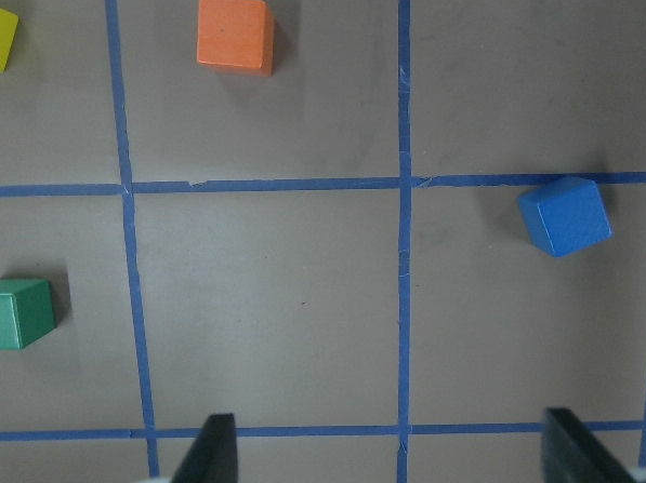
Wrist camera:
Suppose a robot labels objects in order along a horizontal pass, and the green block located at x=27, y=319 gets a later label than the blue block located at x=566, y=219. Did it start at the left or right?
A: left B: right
B

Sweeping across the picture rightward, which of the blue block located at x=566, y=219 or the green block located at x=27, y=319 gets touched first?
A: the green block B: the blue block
A

